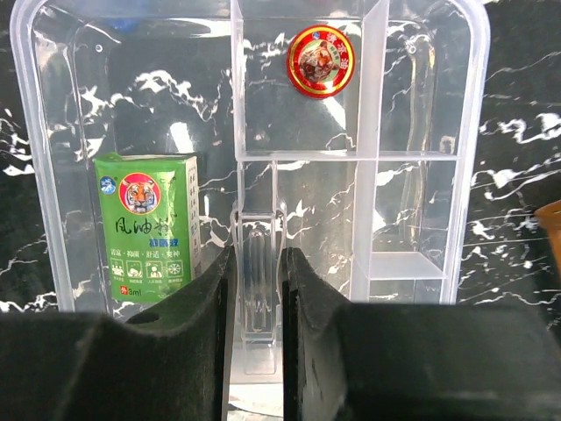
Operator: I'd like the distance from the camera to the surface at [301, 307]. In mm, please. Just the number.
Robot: 83
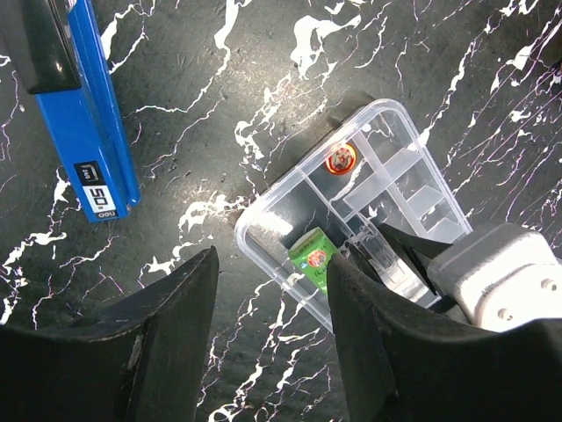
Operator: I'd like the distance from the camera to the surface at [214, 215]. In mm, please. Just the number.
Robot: 267
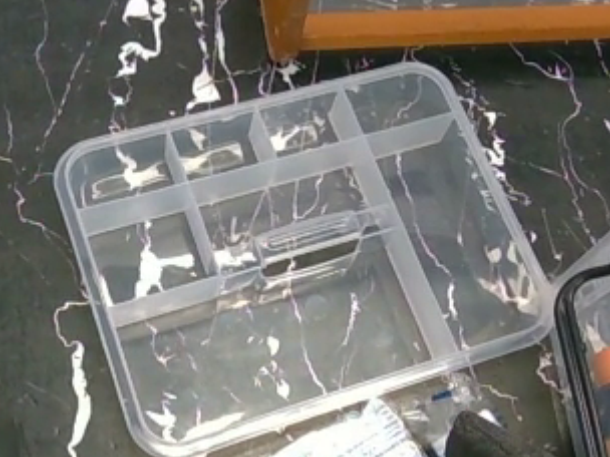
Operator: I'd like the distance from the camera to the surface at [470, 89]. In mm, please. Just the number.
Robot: 449
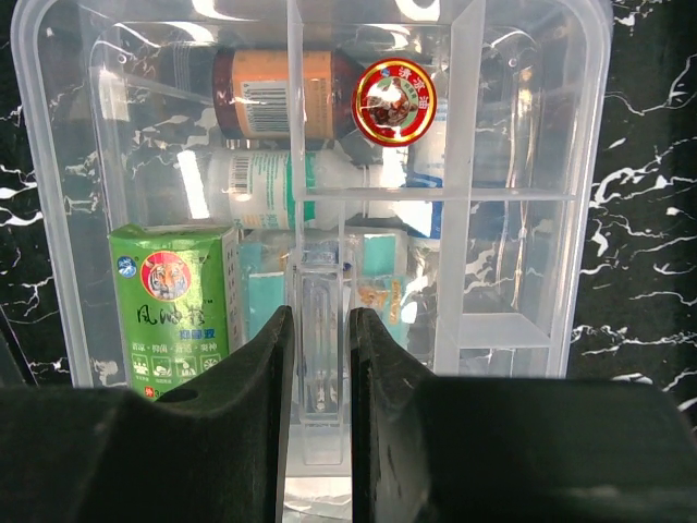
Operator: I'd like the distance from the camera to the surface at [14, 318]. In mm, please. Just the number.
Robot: 286
